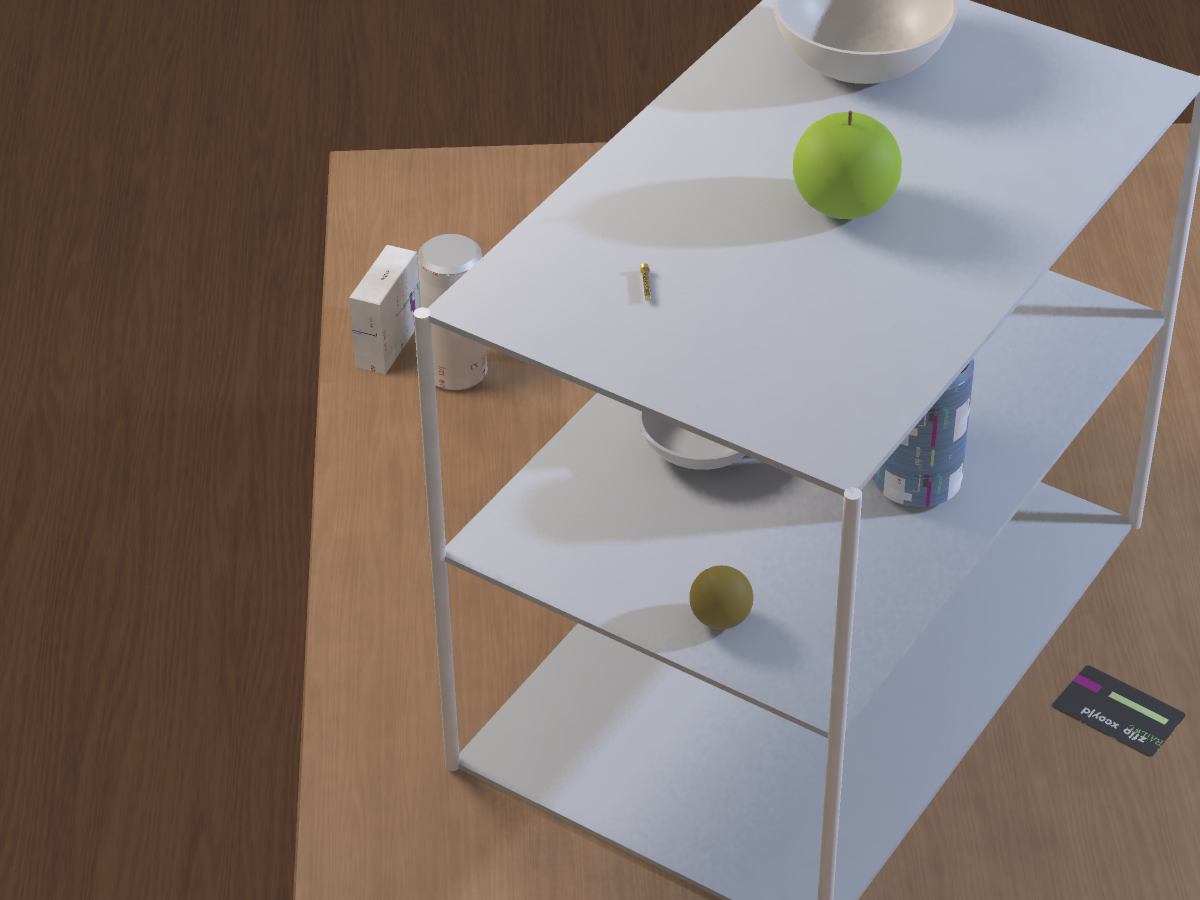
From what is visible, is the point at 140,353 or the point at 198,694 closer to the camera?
the point at 198,694

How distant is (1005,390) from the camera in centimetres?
206.9

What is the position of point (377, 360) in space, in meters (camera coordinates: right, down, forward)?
(-0.190, -0.077, 2.417)

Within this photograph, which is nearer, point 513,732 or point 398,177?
point 513,732

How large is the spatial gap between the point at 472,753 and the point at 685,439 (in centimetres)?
28.9

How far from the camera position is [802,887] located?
2.000 metres

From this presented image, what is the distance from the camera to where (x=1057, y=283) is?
2160 mm

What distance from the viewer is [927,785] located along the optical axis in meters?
2.069

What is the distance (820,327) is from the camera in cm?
178.9

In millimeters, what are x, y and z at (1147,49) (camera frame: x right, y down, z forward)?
(783, -573, 4043)

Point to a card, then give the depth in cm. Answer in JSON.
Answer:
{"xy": [1119, 710], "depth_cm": 212.8}

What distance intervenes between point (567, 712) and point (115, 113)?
2.051m

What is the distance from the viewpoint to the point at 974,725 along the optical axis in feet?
6.931

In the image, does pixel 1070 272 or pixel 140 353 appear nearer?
pixel 1070 272

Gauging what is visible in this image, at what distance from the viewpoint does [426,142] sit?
12.775 ft

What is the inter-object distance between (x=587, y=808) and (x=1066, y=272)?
0.756 m

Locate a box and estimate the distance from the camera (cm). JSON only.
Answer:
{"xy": [385, 309], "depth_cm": 238.8}

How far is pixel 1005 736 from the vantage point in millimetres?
2111

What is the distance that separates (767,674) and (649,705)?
0.932 feet
